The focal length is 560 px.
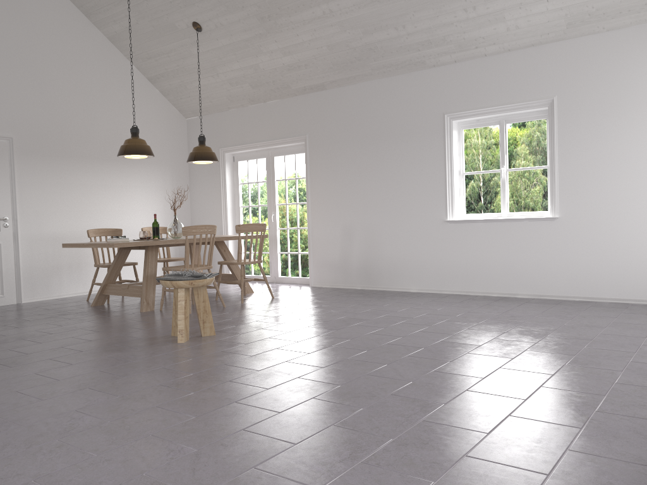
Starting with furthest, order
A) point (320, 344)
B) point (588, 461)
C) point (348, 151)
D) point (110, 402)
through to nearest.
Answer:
point (348, 151)
point (320, 344)
point (110, 402)
point (588, 461)

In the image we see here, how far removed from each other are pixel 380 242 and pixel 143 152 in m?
3.02

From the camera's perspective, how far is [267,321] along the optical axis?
5127mm

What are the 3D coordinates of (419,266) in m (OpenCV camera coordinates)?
(1.16, 0.29, 6.75)

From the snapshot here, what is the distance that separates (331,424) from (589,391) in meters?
1.34

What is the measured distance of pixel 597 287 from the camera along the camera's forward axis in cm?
560

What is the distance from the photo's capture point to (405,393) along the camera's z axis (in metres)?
2.86

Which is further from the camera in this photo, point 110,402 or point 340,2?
point 340,2

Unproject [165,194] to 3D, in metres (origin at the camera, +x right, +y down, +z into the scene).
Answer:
(-2.47, -0.76, 8.78)

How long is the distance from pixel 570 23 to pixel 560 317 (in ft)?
9.46

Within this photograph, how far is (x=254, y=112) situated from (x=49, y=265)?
350 centimetres

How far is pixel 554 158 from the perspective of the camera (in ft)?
19.0

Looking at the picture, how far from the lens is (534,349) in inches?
146

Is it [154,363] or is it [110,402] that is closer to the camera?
[110,402]

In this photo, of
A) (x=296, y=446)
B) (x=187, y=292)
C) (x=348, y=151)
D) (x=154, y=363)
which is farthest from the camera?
(x=348, y=151)

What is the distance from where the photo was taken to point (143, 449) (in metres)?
2.26

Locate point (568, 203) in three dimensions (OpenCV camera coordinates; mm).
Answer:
(2499, -397, 5719)

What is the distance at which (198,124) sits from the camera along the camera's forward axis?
8956mm

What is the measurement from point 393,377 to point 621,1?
426 centimetres

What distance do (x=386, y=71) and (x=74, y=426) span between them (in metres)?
5.49

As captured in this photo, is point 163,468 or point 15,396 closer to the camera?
point 163,468

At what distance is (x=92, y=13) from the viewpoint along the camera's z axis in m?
7.62

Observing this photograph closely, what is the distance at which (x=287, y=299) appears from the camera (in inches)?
259
